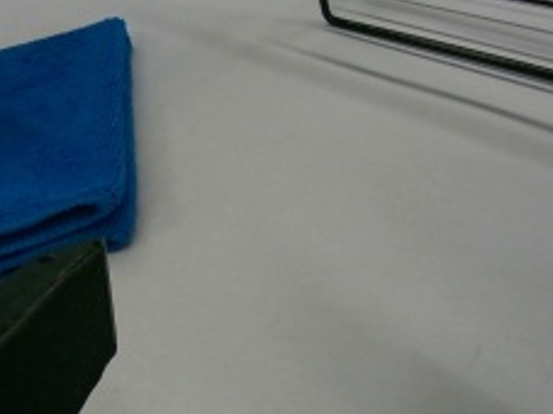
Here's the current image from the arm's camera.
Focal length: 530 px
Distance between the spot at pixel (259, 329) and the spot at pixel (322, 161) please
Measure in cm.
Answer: 7.4 centimeters
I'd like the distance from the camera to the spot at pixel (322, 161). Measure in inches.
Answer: 8.1 inches
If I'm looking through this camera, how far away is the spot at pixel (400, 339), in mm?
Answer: 151 millimeters
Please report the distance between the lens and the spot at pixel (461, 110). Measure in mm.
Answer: 207 millimeters
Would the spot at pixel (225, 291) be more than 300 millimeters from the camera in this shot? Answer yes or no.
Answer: no
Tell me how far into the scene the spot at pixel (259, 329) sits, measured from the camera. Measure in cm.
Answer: 16.4 centimeters
